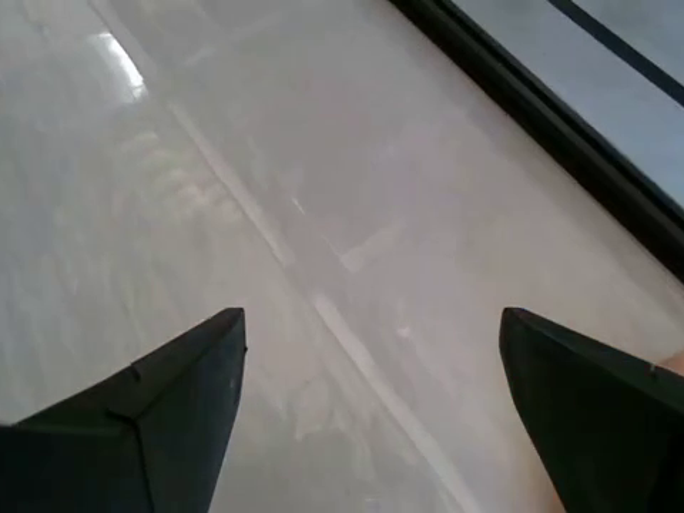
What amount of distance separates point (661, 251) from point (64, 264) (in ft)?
1.15

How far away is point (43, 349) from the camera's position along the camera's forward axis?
0.783 feet

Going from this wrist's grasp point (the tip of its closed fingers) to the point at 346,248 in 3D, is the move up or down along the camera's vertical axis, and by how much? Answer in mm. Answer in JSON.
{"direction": "up", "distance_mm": 23}

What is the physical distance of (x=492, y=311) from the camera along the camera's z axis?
26.5 centimetres

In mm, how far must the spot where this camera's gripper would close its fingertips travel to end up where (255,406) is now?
148

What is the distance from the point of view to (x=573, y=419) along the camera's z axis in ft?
0.27

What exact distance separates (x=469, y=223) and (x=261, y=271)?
0.13 metres

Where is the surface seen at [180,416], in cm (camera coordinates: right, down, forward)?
(-2.5, 2.5, 7.1)

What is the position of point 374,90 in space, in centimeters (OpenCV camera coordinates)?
(2.2, -11.6, 32.4)

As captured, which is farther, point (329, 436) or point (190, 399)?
point (329, 436)

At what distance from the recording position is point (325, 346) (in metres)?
0.25

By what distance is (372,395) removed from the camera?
24.2 cm

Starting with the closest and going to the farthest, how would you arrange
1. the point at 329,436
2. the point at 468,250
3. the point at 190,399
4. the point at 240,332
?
the point at 190,399 < the point at 240,332 < the point at 329,436 < the point at 468,250

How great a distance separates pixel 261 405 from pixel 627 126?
1.50 meters

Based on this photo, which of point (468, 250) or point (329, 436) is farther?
point (468, 250)

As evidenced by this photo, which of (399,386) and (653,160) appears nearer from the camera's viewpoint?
(399,386)

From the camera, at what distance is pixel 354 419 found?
9.30 inches

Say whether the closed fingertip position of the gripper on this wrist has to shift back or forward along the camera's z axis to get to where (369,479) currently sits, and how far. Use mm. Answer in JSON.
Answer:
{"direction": "forward", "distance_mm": 116}

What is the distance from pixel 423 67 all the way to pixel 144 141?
202 mm

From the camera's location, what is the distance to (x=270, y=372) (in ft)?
0.80

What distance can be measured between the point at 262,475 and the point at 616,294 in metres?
0.22

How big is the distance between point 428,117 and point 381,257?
4.36 inches

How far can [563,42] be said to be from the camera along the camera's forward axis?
1.49 metres

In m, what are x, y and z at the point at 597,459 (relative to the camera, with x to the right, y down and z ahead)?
(0.041, 0.033, 0.075)

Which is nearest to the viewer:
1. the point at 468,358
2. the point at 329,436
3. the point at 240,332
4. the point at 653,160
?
the point at 240,332

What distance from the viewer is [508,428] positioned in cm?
23.9

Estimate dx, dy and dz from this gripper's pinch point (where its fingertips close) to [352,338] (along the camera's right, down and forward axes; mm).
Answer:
(-1, 27, 144)
